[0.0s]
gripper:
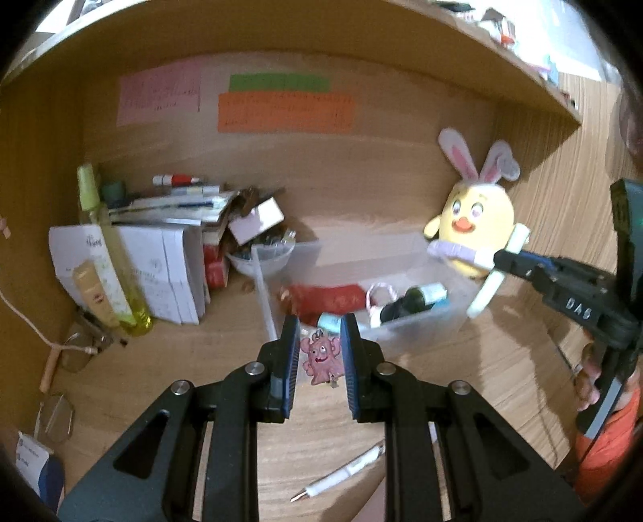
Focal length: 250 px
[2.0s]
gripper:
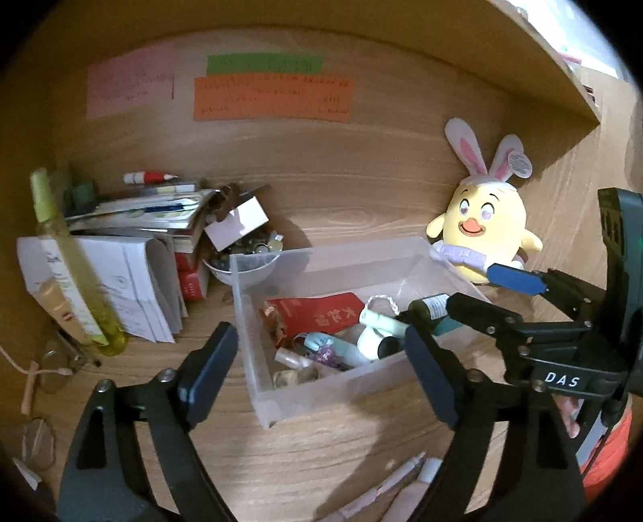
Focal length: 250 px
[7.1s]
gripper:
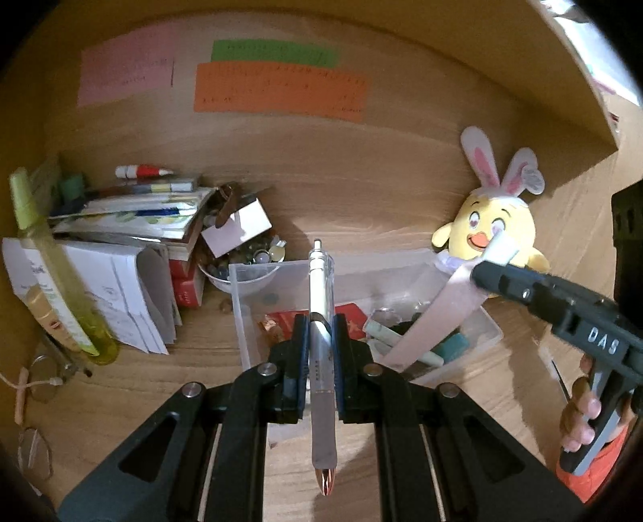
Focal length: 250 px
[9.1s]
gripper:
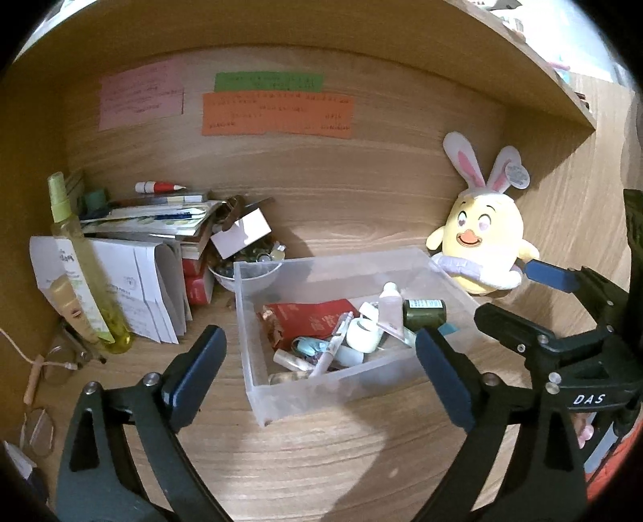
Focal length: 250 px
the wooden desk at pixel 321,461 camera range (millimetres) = 161
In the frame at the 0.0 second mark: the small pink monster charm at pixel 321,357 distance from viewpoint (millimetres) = 118
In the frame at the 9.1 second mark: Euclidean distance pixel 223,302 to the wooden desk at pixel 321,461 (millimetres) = 241
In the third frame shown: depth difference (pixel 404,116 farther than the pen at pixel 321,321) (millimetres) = 159
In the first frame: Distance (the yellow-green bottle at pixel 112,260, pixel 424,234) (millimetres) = 530
